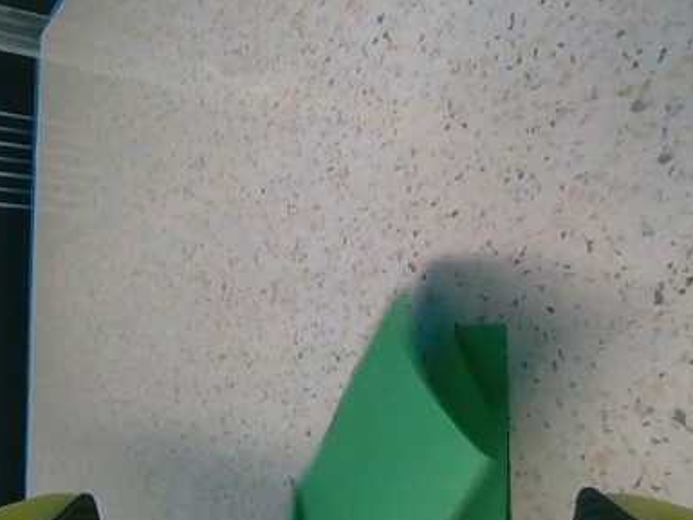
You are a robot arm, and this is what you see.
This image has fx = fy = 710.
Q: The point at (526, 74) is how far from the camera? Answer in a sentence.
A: The estimated depth of the point at (526, 74) from the camera is 228 mm.
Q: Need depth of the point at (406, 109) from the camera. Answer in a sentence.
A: Measured from the camera, the point at (406, 109) is 275 mm away.
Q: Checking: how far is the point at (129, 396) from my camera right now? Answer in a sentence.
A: The distance between the lens and the point at (129, 396) is 498 mm.
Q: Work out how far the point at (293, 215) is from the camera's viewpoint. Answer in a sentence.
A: From the lens, the point at (293, 215) is about 337 mm away.
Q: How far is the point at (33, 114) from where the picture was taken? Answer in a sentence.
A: Along the camera's viewing axis, the point at (33, 114) is 826 mm out.
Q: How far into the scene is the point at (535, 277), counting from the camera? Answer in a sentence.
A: From where the picture was taken, the point at (535, 277) is about 221 mm away.
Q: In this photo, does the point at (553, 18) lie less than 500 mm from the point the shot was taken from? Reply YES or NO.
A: YES
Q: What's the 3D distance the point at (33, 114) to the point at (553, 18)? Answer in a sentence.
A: A string stretched from the point at (33, 114) to the point at (553, 18) would measure 751 mm.
